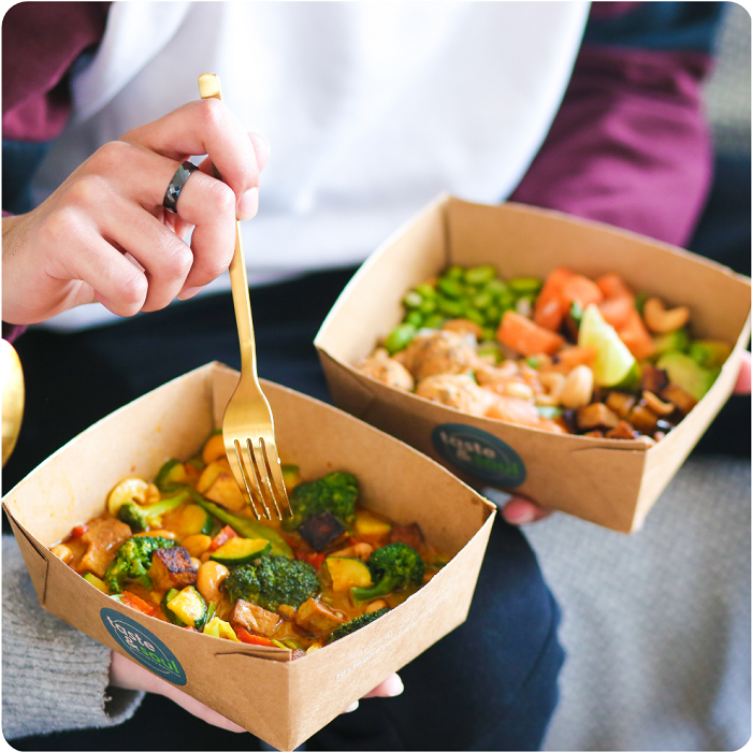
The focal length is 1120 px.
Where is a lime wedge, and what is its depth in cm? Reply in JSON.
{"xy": [605, 348], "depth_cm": 56.5}
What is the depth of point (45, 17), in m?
0.52
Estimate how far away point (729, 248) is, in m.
0.75
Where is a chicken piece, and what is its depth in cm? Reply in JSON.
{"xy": [456, 392], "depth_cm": 52.7}
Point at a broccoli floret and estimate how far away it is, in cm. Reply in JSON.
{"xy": [273, 582], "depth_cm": 45.9}
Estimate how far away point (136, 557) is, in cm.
46.1
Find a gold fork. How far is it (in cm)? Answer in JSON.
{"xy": [247, 392], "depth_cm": 47.7}
